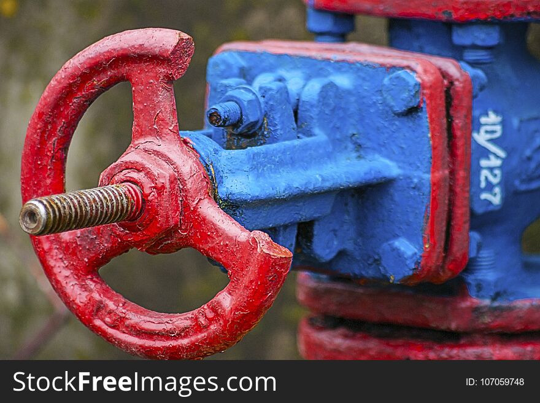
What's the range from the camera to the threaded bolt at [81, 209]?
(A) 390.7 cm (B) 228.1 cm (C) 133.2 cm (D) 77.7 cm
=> D
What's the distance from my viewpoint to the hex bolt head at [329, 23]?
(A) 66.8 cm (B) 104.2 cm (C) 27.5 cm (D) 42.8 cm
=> B
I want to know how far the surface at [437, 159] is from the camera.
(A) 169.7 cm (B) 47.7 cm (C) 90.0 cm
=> C
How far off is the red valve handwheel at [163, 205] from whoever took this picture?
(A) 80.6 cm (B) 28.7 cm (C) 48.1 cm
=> A
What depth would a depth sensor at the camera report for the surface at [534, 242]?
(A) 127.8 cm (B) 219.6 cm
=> A
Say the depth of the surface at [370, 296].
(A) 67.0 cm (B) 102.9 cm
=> B
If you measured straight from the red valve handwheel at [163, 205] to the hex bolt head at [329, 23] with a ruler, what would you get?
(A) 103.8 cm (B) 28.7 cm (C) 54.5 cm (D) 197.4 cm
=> B
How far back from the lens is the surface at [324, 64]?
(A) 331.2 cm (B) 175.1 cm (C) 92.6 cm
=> C
